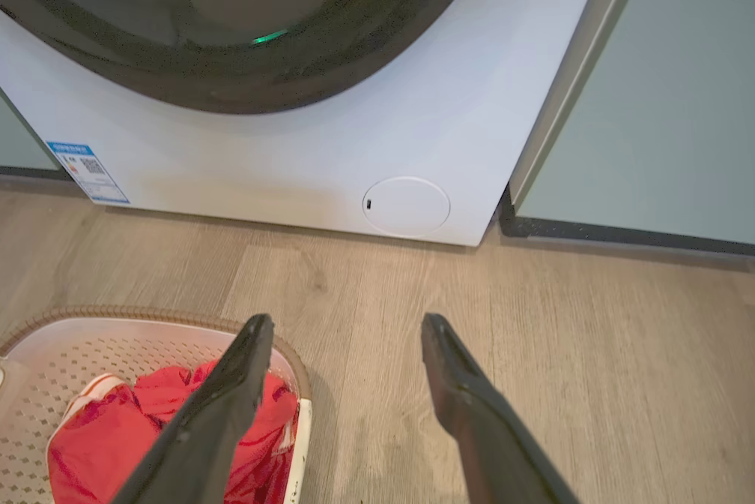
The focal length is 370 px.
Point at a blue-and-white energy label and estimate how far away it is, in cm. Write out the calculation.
Position in the image: (88, 172)
Edge pixels: (65, 142), (114, 204)
Size in pixels = sqrt((114 - 65)^2 + (204 - 142)^2) = 79 px
Real size: about 11.3 cm
Depth = focal length * real size / size in pixels = 370 * 11.3 / 79 = 52.9 cm
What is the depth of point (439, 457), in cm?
40.2
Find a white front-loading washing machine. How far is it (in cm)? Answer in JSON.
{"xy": [284, 174], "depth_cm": 45.3}
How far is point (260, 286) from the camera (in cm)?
52.2
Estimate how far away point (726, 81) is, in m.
0.300
